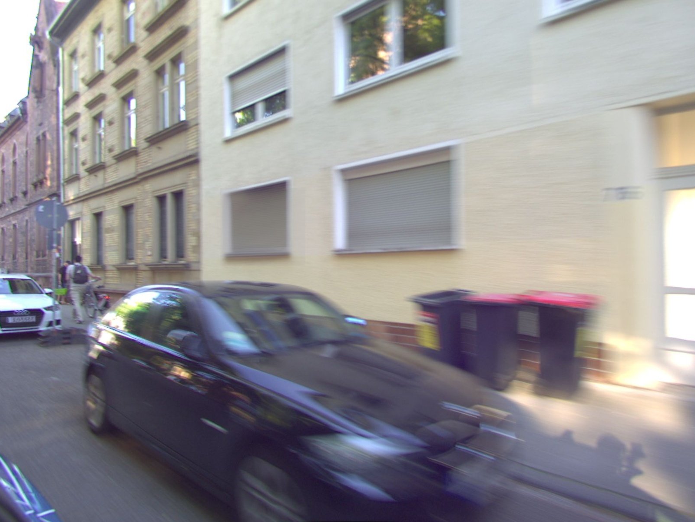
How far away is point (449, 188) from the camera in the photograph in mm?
6370

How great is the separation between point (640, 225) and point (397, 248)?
321 cm

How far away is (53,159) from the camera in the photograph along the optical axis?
19.6 meters

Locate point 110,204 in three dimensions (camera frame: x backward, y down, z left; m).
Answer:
(-15.46, -1.94, 8.39)

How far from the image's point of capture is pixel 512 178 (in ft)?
18.3

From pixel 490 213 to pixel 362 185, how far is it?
97.9 inches

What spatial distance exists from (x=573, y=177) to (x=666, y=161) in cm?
97

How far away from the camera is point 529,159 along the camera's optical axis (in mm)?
5458

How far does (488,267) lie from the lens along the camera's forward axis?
584 cm

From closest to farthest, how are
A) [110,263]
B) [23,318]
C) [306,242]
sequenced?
[306,242] → [23,318] → [110,263]

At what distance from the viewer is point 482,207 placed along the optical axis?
5.88 meters

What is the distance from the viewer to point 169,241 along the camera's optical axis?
12139 millimetres

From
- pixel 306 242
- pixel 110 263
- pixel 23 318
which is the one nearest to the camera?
pixel 306 242

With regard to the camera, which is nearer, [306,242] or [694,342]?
[694,342]

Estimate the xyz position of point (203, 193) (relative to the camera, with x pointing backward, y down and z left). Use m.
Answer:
(-10.85, -1.63, 3.59)

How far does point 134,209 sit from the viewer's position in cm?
1443

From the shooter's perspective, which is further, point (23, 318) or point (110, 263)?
point (110, 263)

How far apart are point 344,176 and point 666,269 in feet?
16.3

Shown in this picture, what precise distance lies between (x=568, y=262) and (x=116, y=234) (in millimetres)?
14543

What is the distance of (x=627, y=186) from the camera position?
4.73 m

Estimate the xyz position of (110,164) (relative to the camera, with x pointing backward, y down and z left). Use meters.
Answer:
(-15.54, -3.34, 8.44)

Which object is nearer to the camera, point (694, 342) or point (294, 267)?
point (694, 342)

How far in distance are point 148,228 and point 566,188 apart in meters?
11.7
